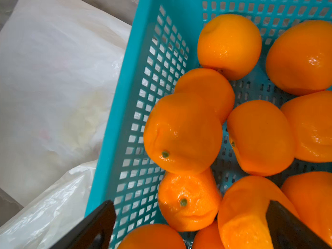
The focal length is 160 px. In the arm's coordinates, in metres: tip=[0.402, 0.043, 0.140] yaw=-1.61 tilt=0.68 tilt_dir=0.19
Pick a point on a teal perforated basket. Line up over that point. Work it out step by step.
Teal perforated basket: at (121, 114)
Spot straight below the gripper: (202, 186)
Offset right in the picture ≈ -0.064 m
Offset up in the picture ≈ 0.061 m
Picture right, in the arm's axes = (cos(yaw), sin(yaw)) = (cos(-1.61), sin(-1.61)) = (-0.039, -0.999)
Picture up, in the arm's axes = (-sin(yaw), cos(yaw)) = (0.999, -0.039)
Move = offset right · picture right + offset up · picture up = -0.064 · (-0.039, -0.999) + 0.061 · (0.999, -0.039) = (0.063, 0.062) m
Goal = tip + move = (0.402, 0.043) + (0.063, 0.062) = (0.465, 0.105) m
Distance to move = √(0.063² + 0.062²) = 0.088 m
Lined up before the move (within 0.02 m)? 0.088 ≥ 0.02, so no
